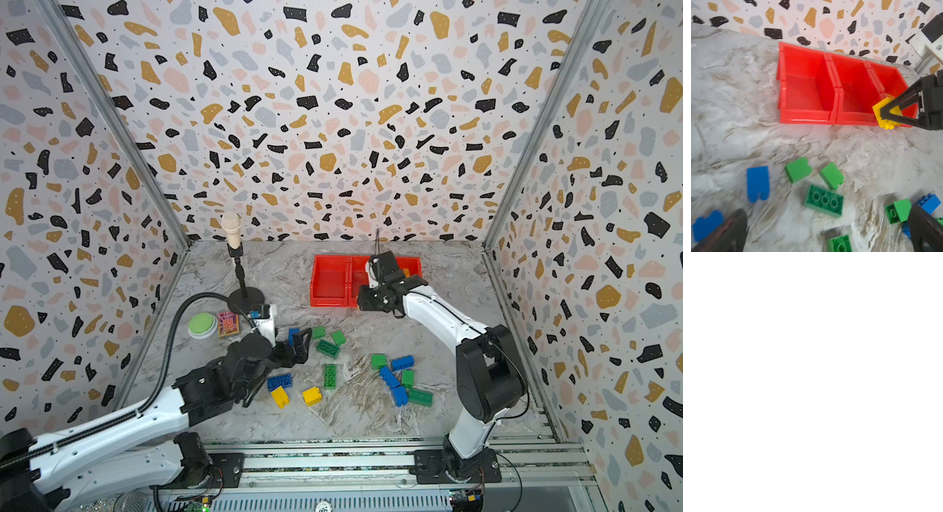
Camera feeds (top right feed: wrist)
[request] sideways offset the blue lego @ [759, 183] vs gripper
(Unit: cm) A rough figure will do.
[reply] 10 cm to the left, approximately.
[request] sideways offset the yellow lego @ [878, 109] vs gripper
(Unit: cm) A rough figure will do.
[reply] 9 cm to the right, approximately.
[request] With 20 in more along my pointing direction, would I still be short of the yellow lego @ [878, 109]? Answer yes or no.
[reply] No.
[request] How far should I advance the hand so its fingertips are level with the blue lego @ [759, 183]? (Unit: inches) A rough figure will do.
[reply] Close to 5 in.
